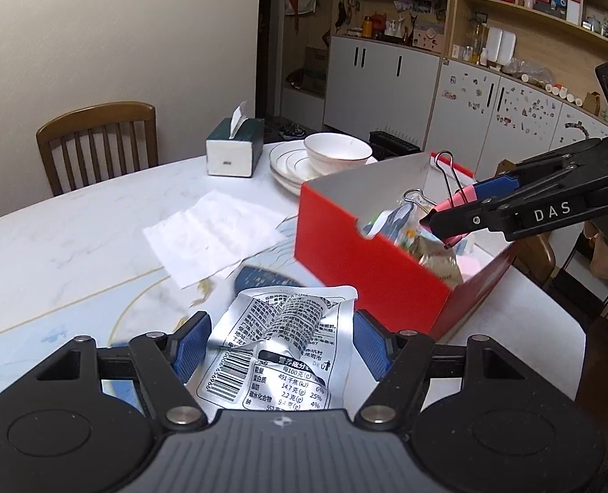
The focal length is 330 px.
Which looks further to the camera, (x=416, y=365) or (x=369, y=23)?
(x=369, y=23)

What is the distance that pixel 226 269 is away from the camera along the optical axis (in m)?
0.41

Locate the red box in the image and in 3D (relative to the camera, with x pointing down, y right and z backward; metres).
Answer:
(369, 265), at (0.020, 0.065, -0.328)

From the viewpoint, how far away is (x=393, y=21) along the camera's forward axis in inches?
83.78

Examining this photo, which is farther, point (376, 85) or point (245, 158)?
point (376, 85)

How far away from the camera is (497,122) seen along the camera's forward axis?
5.314 ft

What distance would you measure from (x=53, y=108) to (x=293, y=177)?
970 millimetres

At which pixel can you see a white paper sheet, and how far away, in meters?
(214, 235), 0.455 meters

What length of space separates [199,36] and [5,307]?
3.855 feet

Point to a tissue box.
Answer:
[234, 148]

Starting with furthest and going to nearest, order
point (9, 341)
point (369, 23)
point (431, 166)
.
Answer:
point (369, 23) > point (431, 166) > point (9, 341)

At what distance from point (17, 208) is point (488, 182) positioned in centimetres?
139.4

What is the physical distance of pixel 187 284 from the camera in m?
0.38

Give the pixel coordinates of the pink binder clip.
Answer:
[465, 196]

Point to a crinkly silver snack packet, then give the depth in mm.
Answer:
(280, 354), 130 mm

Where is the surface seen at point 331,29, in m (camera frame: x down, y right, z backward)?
(-1.770, 0.249, -2.300)

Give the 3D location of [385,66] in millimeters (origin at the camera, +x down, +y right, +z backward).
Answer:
(-1274, 598, -2064)

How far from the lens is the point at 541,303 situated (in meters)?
0.41

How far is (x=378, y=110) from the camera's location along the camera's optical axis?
7.403 feet

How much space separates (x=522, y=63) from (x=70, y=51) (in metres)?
2.29

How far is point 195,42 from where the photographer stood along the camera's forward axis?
1.06m

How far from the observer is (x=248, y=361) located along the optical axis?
0.421ft
